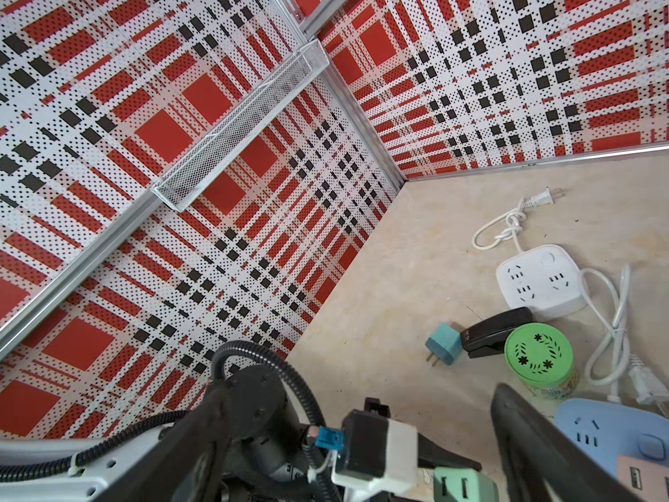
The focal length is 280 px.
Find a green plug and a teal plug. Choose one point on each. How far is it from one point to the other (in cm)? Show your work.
Green plug: at (459, 485), depth ~ 22.9 cm
Teal plug: at (442, 344), depth ~ 42.4 cm
Offset in the image plane ~ 6.3 cm
Depth offset = 42.4 - 22.9 = 19.5 cm
Straight-line distance = sqrt(offset in the image plane**2 + depth offset**2) = sqrt(6.3**2 + 19.5**2) = 20.5 cm
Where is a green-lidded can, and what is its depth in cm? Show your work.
Pixel: (540, 358)
Opposite edges: (520, 379), (568, 341)
Size in the image = sqrt((568 - 520)**2 + (379 - 341)**2) = 61 px
True size ~ 6.5 cm
Distance = focal length * true size / size in the image = 280 * 6.5 / 61 = 29.8 cm
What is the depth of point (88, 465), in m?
0.234
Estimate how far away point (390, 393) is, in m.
0.456
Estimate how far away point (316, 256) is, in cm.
78.2
